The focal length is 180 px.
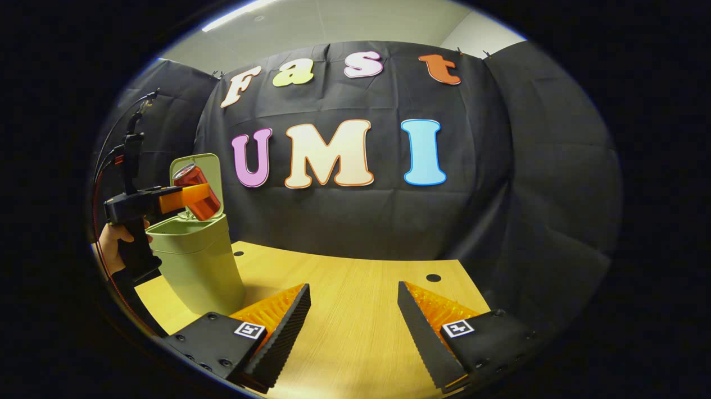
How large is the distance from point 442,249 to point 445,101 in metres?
0.71

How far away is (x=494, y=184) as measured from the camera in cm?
58.6

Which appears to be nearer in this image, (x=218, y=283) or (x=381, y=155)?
(x=218, y=283)

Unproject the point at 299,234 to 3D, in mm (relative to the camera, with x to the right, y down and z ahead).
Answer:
(-242, 172, 734)

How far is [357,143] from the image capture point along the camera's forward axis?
2.145ft

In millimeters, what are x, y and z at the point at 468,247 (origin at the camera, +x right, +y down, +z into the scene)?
(483, 227, 634)

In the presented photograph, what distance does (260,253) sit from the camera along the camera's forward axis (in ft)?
2.25

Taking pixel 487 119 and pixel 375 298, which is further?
pixel 487 119

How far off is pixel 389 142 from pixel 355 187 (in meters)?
0.24

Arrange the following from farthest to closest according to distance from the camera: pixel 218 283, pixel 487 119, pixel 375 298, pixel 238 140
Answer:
1. pixel 238 140
2. pixel 487 119
3. pixel 375 298
4. pixel 218 283

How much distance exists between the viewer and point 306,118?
66.7 centimetres

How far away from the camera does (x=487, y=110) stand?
1.814ft

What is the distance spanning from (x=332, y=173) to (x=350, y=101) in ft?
1.15

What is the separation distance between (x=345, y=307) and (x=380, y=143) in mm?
628

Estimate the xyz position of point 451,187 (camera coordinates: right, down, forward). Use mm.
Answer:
(363, -53, 615)

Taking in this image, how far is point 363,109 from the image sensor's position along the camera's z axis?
634 mm

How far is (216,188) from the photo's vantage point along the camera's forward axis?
1.305 ft

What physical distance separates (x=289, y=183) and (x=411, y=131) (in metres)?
0.54

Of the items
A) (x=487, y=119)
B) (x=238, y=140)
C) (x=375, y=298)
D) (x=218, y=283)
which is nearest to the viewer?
(x=218, y=283)

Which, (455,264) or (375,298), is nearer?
(375,298)

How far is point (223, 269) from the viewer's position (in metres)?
0.32

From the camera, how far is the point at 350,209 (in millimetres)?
685

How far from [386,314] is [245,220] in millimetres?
773
